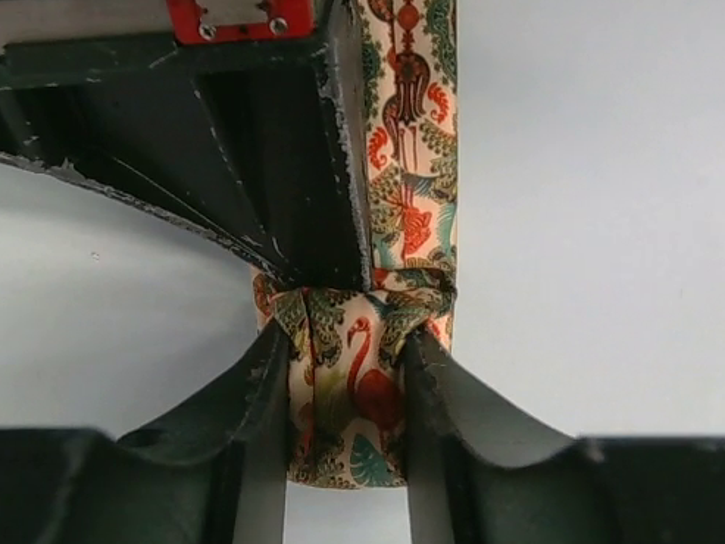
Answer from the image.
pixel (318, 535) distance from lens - 16.5 cm.
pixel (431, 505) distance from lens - 7.9 cm.
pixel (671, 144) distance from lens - 16.2 cm.
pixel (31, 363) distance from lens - 15.2 cm.
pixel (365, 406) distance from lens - 12.8 cm.
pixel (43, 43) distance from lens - 8.3 cm.
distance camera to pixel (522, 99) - 15.7 cm.
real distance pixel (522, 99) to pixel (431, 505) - 11.7 cm.
